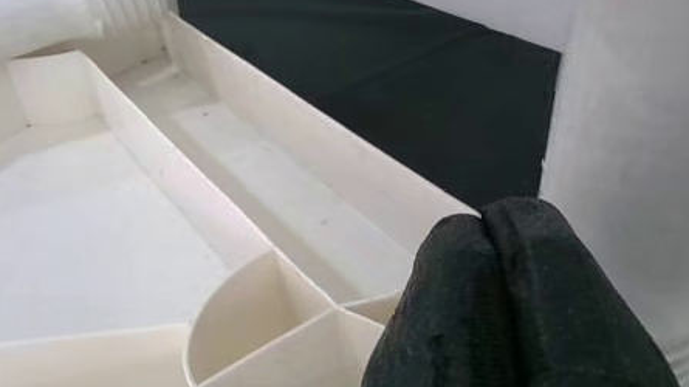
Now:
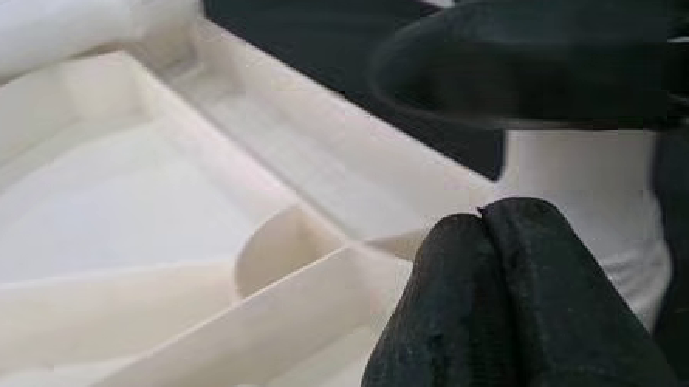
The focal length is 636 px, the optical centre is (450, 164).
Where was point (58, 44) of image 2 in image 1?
[5, 41]
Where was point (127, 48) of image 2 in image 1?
[84, 48]
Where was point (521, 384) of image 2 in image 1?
on the gripper
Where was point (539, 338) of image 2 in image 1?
on the gripper
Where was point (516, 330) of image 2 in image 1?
on the gripper
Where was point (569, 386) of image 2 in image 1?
on the gripper
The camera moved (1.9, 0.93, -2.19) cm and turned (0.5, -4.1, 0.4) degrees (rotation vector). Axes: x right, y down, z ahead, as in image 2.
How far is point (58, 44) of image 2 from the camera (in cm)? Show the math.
Match in image 1: (5, 41)
Lens distortion: small
With the camera's turn undone = (5, 41) rotated by (-0.5, 4.1, -0.4) degrees = (70, 55)
Parallax in x = 70 - 58 = 12 px
Pixels from centre = 70 - 450 = -380 px
Depth = (focal length * move right - pixels from centre * move ahead) / parallax = (636 * 1.9 - (-380) * (-2.19)) / 12 = (1208.4 - 832.2) / 12 = 376.2 / 12 = 31.3 cm
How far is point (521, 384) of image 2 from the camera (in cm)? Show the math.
Match in image 1: it moves with the camera, so can't triangulate
Estimated depth ≈ 6.2 cm
